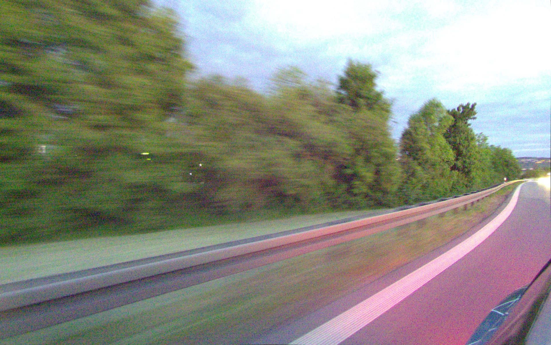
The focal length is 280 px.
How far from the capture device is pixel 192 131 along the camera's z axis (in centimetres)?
1103

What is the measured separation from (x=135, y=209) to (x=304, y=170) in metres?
7.12

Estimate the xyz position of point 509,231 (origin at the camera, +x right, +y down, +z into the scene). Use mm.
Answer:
(6143, 1534, 7359)

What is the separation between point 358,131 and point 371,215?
14.4 feet

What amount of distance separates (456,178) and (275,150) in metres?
20.5

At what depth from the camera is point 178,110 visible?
14897 millimetres

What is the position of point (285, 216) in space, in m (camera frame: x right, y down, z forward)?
(0.68, 2.22, 14.03)

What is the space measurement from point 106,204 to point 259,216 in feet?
20.6

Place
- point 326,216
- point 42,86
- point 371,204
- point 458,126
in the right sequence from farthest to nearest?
point 458,126
point 371,204
point 326,216
point 42,86

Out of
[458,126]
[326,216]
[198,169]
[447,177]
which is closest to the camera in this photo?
[326,216]

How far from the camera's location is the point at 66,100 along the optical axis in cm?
1056

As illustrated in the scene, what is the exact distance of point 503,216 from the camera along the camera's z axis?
33.0ft

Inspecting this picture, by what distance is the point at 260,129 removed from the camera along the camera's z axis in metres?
13.8

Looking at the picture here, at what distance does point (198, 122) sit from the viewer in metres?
12.4

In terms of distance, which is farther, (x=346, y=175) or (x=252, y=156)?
(x=346, y=175)

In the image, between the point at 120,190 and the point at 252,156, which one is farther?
the point at 252,156

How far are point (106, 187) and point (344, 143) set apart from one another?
10.7 m

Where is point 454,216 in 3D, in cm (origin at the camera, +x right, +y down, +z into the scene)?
(608, 152, 949)

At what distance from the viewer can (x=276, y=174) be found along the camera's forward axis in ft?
44.4

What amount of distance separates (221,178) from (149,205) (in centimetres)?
306

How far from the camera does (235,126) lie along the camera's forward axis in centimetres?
1339

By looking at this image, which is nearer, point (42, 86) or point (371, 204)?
point (42, 86)

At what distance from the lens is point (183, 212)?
12863 millimetres
